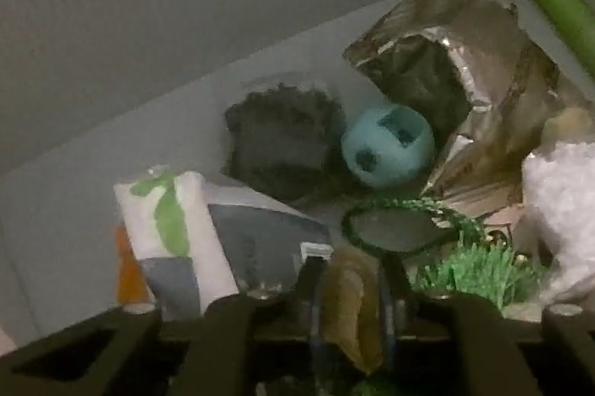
[request] If this photo were flipped horizontally, which side of the white-and-green pack seen at (170, 221) would the teal ball seen at (389, 146) appear on, left or right?
[reply] left
[request] Would nudging the camera leftward bring the crumpled silver foil bag seen at (448, 61) closer to the middle of the view?
[reply] no
[request] Is the sign of range_to(the white-and-green pack seen at (170, 221)) minus range_to(the green cylinder seen at (582, 34)) positive or negative?
[reply] negative
[request] After the teal ball seen at (389, 146) and the white-and-green pack seen at (170, 221) trade places, the white-and-green pack seen at (170, 221) ends up on which side of where it started in the image, right or left?
[reply] right
